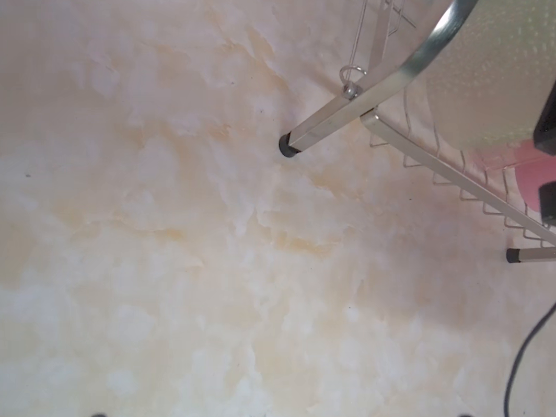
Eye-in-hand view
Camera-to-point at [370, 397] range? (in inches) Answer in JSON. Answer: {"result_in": 11}
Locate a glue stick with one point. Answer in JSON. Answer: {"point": null}
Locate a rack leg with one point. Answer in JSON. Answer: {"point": [337, 117]}
